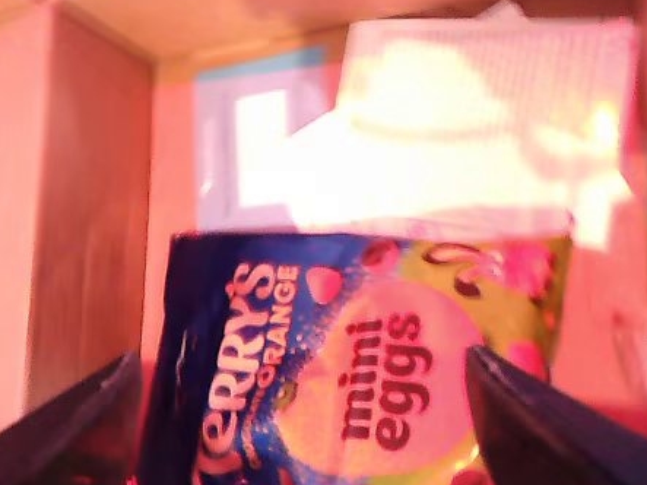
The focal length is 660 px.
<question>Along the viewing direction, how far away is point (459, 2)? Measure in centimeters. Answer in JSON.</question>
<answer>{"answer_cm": 23.8}</answer>
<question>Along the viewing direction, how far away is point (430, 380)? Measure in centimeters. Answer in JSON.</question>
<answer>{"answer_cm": 20.6}</answer>
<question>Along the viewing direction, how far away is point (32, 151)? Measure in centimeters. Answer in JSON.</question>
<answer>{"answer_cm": 23.3}</answer>
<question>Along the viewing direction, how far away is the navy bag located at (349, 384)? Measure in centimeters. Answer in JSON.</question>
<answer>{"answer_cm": 21.6}</answer>
